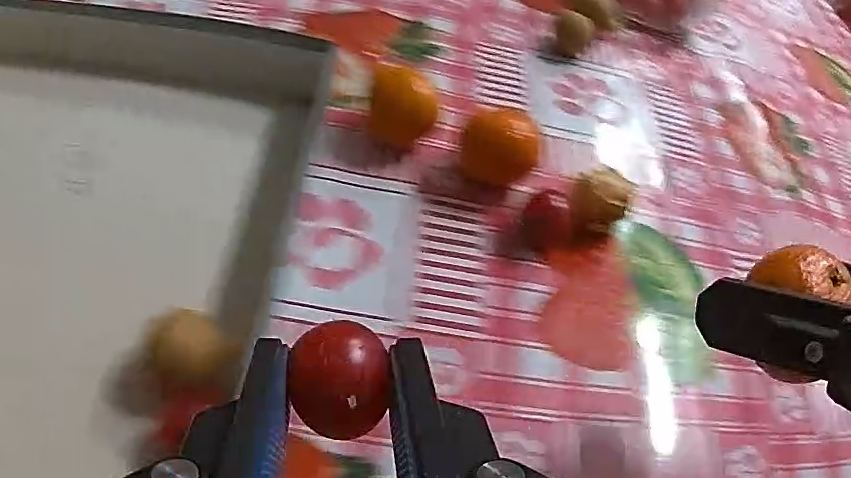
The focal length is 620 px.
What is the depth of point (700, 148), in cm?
29.7
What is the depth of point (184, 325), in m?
0.177
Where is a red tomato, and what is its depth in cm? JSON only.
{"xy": [336, 361], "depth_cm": 11.1}
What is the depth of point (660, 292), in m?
0.233
